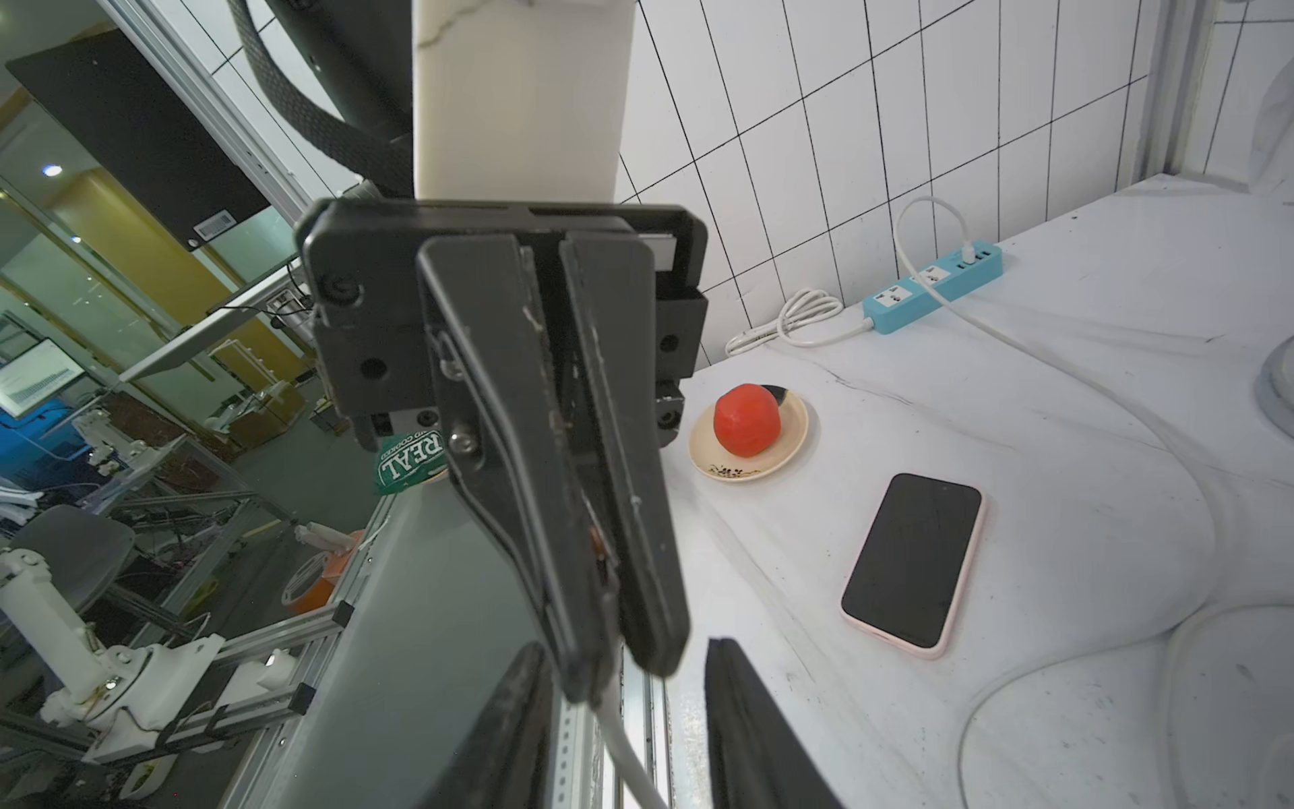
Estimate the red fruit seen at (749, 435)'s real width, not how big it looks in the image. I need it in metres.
0.08 m

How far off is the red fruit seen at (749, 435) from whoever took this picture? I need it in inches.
21 in

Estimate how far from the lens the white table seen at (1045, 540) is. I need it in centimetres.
36 cm

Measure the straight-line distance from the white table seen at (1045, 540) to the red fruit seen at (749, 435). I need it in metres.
0.27 m

